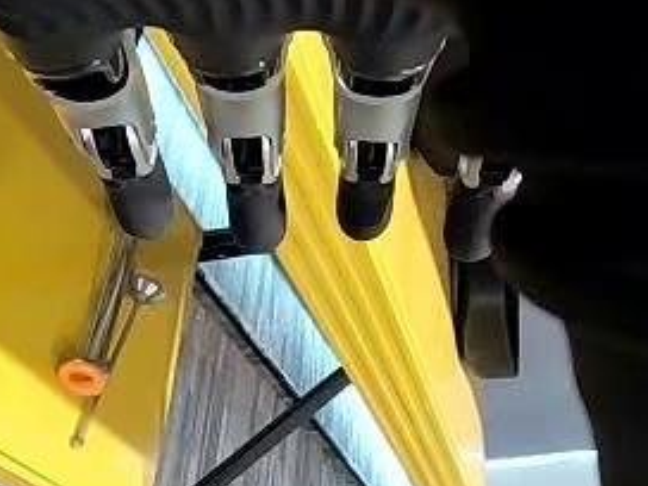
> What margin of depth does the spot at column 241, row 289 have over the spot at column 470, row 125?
129.6 centimetres.
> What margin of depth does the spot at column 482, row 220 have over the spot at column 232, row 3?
7.2 centimetres.
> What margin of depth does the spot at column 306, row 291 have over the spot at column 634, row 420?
30.2 centimetres.
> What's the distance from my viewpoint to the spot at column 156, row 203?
17.3 centimetres.
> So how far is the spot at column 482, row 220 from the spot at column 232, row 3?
8.7 centimetres.
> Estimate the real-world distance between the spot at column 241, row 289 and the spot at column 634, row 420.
131.6 centimetres.
